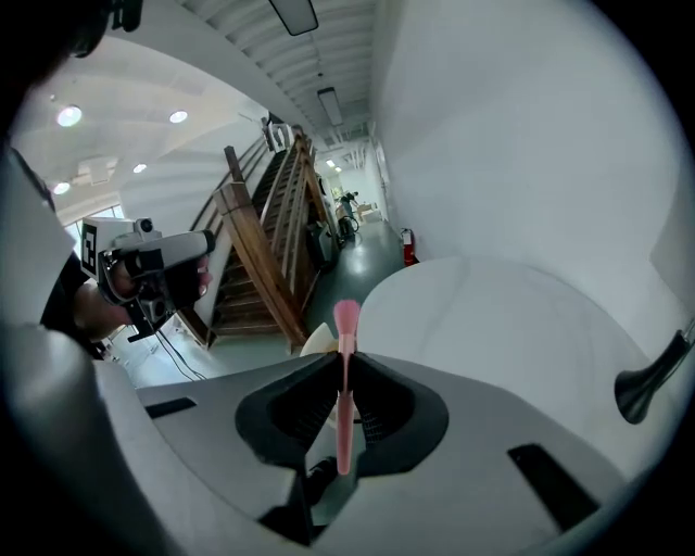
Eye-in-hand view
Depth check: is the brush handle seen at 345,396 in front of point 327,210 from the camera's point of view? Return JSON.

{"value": true}

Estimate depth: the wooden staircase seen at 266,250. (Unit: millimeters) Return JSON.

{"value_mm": 988}

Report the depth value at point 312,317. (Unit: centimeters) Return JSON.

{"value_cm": 163.1}

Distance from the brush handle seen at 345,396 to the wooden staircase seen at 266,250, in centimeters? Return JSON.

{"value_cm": 105.1}

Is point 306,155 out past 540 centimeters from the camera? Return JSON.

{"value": false}

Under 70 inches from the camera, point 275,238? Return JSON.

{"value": true}

